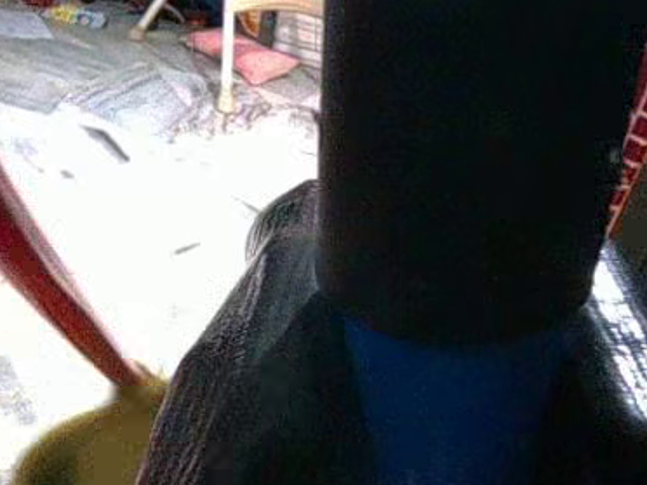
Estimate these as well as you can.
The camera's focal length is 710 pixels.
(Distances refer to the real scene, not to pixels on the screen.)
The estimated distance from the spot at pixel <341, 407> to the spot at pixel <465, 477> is 1.3 centimeters.
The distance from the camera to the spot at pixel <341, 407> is 6.2 centimeters.
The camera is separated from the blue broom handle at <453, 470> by 6.3 centimeters.
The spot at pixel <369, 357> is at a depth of 6.1 centimeters.
